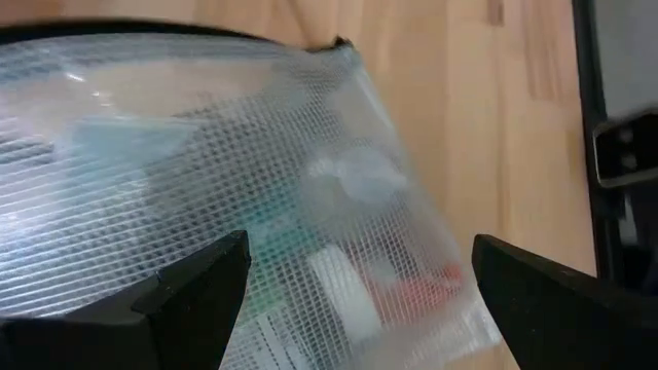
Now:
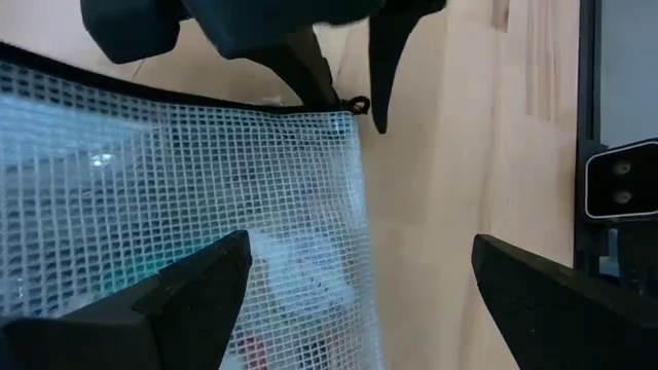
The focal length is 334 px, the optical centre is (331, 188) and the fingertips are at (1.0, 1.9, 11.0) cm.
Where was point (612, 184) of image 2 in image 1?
[618, 151]
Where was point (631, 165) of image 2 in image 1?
[633, 134]
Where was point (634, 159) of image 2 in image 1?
[635, 127]
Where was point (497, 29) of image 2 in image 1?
[493, 25]
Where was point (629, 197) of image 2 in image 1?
[636, 164]
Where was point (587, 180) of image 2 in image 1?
[596, 151]
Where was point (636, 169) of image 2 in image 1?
[638, 136]
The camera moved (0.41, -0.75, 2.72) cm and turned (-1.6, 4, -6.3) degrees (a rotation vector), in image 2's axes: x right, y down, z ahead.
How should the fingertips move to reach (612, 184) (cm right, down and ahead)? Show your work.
Match in image 1: (618, 151)
Lens distortion: small
Corrected for the turn = (618, 151) rotated by (1.6, -4, 6.3) degrees = (583, 173)
Parallax in x = 583 - 612 = -29 px
Pixels from centre = 583 - 331 = 252 px
Depth = (focal length * move right - pixels from centre * move ahead) / parallax = (334 * 0.41 - 252 * 2.72) / (-29) = (136.94 - 685.44) / (-29) = -548.5 / (-29) = 18.9 cm
Right of the camera: about 16.1 cm
Down from the camera: about -0.2 cm
From the fingertips = (right, down, depth) - fingertips = (16.1, -0.2, 18.9) - (1.0, 1.9, 11.0) = (15.1, -2.1, 7.9) cm
Between the fingers? no
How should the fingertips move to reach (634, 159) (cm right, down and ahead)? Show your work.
Match in image 1: (635, 127)
Lens distortion: small
Corrected for the turn = (635, 127) rotated by (1.6, -4, 6.3) degrees = (601, 152)
Parallax in x = 601 - 634 = -33 px
Pixels from centre = 601 - 331 = 270 px
Depth = (focal length * move right - pixels from centre * move ahead) / parallax = (334 * 0.41 - 270 * 2.72) / (-33) = (136.94 - 734.4) / (-33) = -597.46 / (-33) = 18.1 cm
Right of the camera: about 16.7 cm
Down from the camera: about -1.6 cm
From the fingertips = (right, down, depth) - fingertips = (16.7, -1.6, 18.1) - (1.0, 1.9, 11.0) = (15.7, -3.5, 7.1) cm
Between the fingers? no
